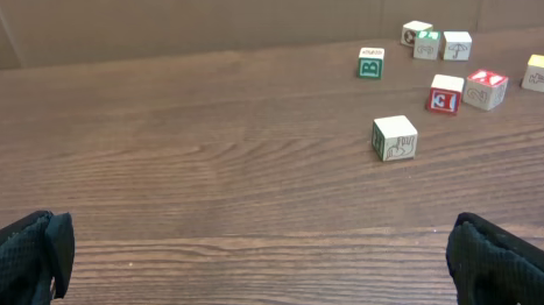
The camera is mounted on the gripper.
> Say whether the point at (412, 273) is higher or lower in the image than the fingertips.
lower
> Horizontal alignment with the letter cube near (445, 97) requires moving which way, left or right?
right
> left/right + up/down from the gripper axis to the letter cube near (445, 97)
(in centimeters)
21.1 centimeters right, 10.1 centimeters down
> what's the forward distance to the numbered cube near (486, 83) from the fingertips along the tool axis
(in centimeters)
about 29.3 centimeters
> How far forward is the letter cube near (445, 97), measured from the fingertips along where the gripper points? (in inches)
about 11.4 inches
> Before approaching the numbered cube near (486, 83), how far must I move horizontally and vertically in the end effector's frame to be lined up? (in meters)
0.252 meters right, 0.086 meters down
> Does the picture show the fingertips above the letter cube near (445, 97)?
no
